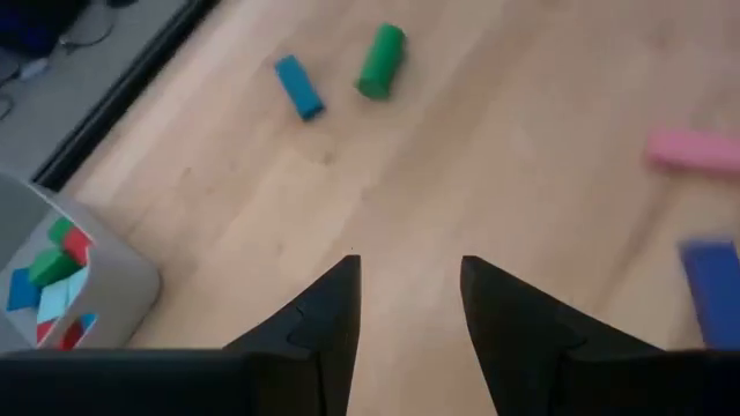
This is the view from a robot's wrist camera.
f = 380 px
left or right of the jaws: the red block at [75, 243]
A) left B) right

A) left

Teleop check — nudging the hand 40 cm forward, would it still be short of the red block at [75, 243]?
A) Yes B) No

B) No

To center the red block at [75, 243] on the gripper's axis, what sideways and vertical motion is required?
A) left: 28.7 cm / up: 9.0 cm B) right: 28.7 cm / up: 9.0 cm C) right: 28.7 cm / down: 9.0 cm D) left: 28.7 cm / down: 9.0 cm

D) left: 28.7 cm / down: 9.0 cm

